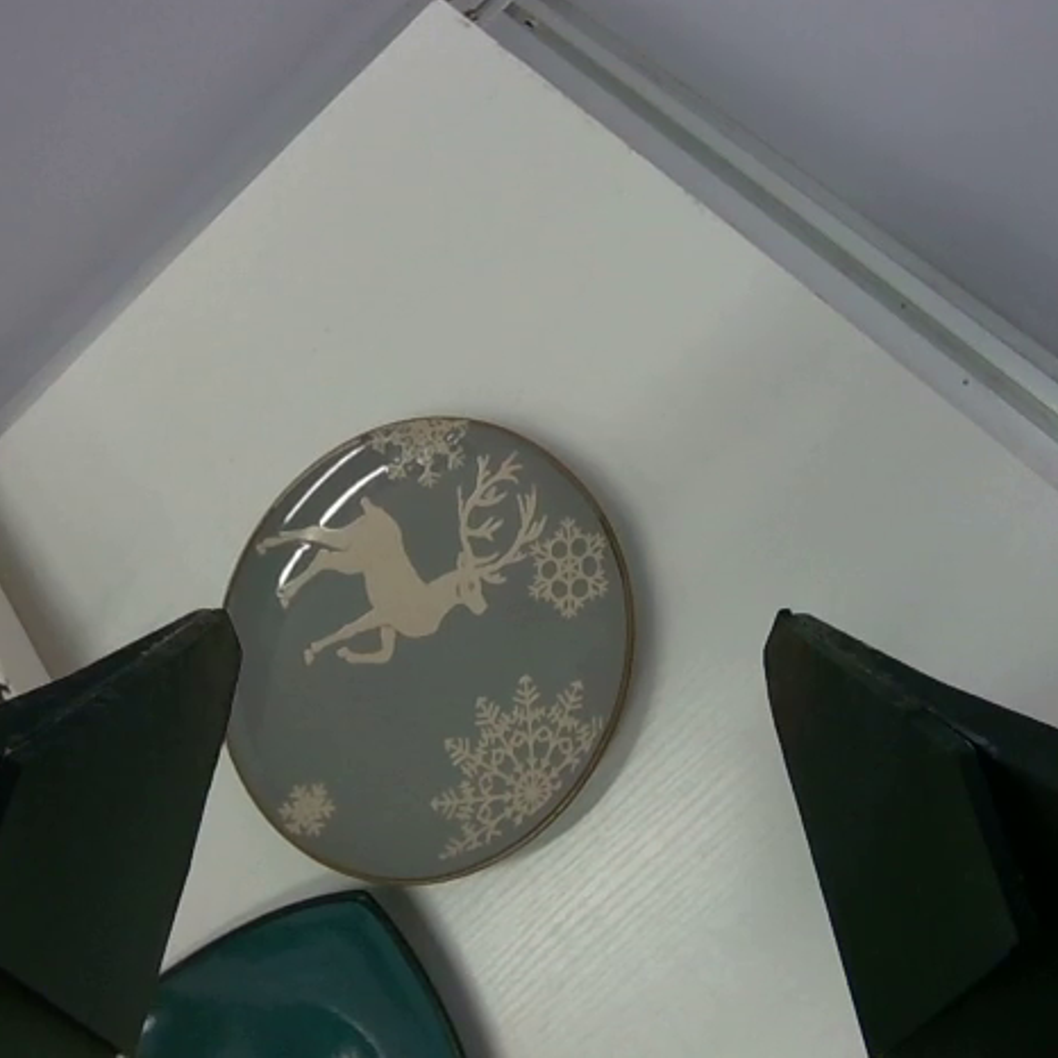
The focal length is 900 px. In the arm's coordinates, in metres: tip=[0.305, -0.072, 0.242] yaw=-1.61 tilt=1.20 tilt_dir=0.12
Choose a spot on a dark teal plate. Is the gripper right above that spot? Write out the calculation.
Dark teal plate: pixel (316, 979)
Where the gripper would land: (725, 730)
Gap right in the image ≈ -0.172 m
Gap up in the image ≈ -0.100 m
Image right, in the arm's axes = (cos(yaw), sin(yaw)) = (cos(-1.61), sin(-1.61)) = (-0.039, -0.999)
Image up, in the arm's axes = (-sin(yaw), cos(yaw)) = (0.999, -0.039)
Move = gap right × image right + gap up × image up = -0.172 × (-0.039, -0.999) + (-0.100) × (0.999, -0.039) = (-0.093, 0.176) m
Goal = tip + move = (0.305, -0.072) + (-0.093, 0.176) = (0.212, 0.104) m
Length of the move = √((-0.093)² + 0.176²) = 0.199 m
Lined up (within 0.02 m)? 0.199 ≥ 0.02, so no
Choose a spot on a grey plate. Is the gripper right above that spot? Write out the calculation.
Grey plate: pixel (427, 602)
Where the gripper would land: (725, 730)
Gap right in the image ≈ -0.130 m
Gap up in the image ≈ 0.061 m
Image right, in the arm's axes = (cos(yaw), sin(yaw)) = (cos(-1.61), sin(-1.61)) = (-0.039, -0.999)
Image up, in the arm's axes = (-sin(yaw), cos(yaw)) = (0.999, -0.039)
Move = gap right × image right + gap up × image up = -0.130 × (-0.039, -0.999) + 0.061 × (0.999, -0.039) = (0.066, 0.127) m
Goal = tip + move = (0.305, -0.072) + (0.066, 0.127) = (0.371, 0.055) m
Length of the move = √(0.066² + 0.127²) = 0.143 m
Lined up (within 0.02 m)? 0.143 ≥ 0.02, so no
